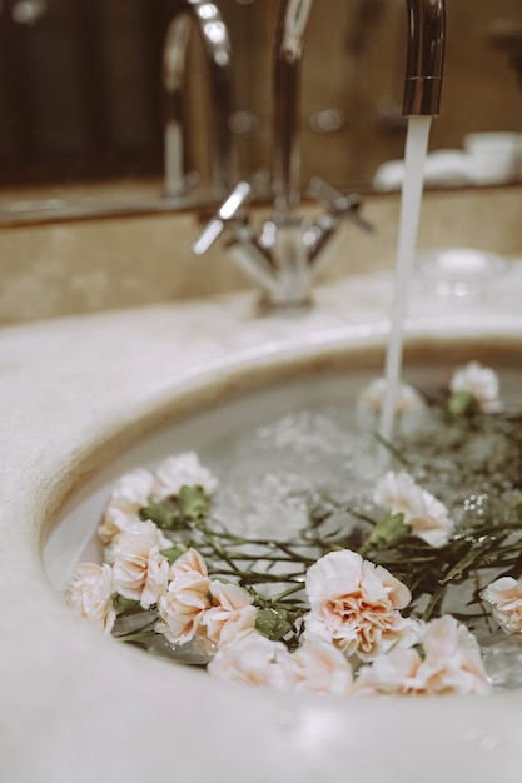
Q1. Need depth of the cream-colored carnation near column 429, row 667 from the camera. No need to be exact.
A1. Approx. 15 inches.

